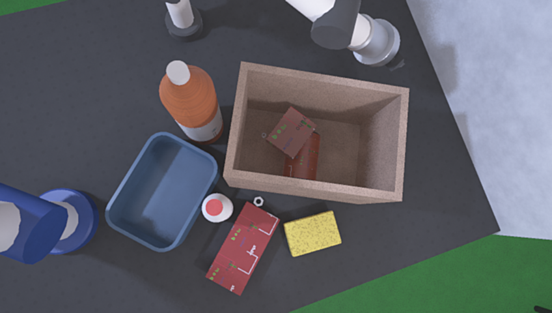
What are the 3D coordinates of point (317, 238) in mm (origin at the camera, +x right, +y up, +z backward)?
(89, -177, -728)

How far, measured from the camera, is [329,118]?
2.582 ft

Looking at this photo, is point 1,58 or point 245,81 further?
point 1,58

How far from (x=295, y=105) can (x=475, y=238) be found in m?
0.526

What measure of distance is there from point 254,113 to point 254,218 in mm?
244

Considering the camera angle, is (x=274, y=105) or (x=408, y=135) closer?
(x=274, y=105)

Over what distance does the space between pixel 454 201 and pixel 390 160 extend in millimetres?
312

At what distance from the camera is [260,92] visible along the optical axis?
67.7 centimetres

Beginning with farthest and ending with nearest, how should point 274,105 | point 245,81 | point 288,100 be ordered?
point 274,105
point 288,100
point 245,81

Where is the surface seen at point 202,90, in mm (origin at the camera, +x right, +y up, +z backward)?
(-114, 102, -525)

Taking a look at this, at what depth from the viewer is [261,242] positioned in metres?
0.711

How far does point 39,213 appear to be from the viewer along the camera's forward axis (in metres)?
0.530

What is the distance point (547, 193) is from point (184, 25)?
82.6 centimetres

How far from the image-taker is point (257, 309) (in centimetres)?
72.4

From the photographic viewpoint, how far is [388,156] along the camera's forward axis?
0.612 metres

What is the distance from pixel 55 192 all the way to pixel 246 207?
393 millimetres

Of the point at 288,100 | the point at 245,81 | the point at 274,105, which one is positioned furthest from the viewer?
the point at 274,105

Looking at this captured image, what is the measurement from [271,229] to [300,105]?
0.271 m

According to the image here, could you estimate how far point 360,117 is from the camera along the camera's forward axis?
74.7 centimetres

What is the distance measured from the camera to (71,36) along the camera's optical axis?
0.784 meters

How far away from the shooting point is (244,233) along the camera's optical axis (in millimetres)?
711

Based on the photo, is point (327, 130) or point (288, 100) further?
point (327, 130)

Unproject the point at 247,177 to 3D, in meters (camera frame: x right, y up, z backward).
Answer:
(-0.047, -0.033, -0.548)
